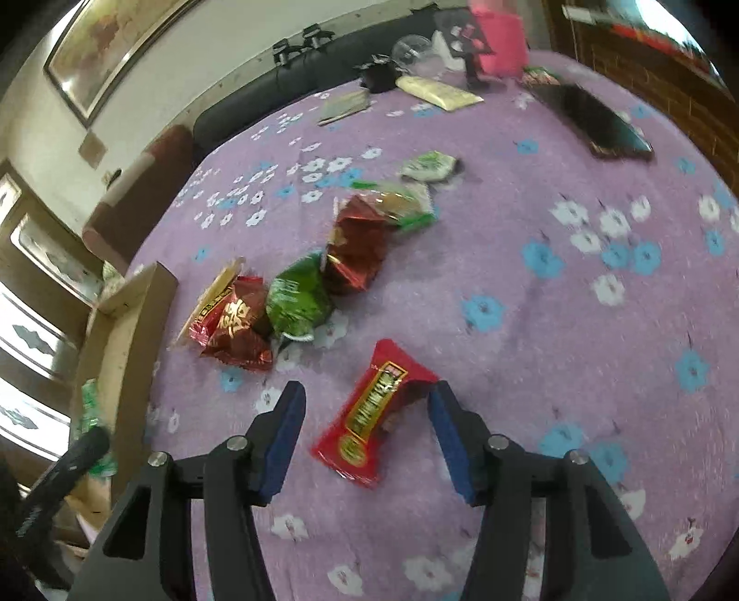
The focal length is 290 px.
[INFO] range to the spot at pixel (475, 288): 14.4 centimeters
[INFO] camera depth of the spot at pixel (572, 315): 11.5 centimeters
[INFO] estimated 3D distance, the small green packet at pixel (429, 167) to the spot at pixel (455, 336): 13.3 centimeters
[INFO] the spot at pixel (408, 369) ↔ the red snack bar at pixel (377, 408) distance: 2.2 centimeters
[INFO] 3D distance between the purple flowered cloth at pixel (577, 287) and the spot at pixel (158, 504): 19.1 centimeters
